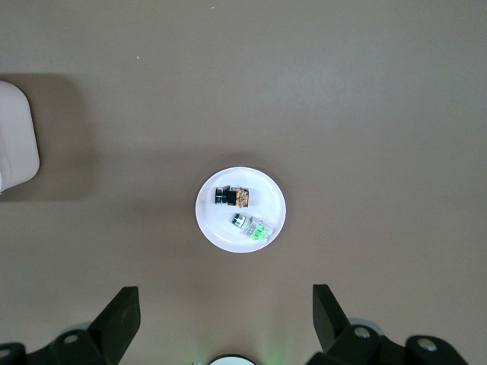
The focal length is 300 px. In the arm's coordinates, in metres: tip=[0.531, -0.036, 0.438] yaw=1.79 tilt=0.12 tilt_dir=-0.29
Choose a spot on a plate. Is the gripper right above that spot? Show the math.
Plate: at (266, 207)
Going straight down, the gripper lands at: (250, 166)
Gap right in the picture: about 0.033 m
Gap up in the picture: about -0.084 m
Picture right, in the arm's axes = (cos(yaw), sin(yaw)) = (cos(1.79), sin(1.79)) = (-0.217, 0.976)
Picture up, in the arm's axes = (-sin(yaw), cos(yaw)) = (-0.976, -0.217)
Move = gap right * picture right + gap up * picture up = 0.033 * (-0.217, 0.976) + (-0.084) * (-0.976, -0.217) = (0.075, 0.050) m
Goal = tip + move = (0.531, -0.036) + (0.075, 0.050) = (0.606, 0.014) m
Length of the move = sqrt(0.075^2 + 0.050^2) = 0.090 m
Lined up (within 0.02 m)? 0.090 >= 0.02, so no
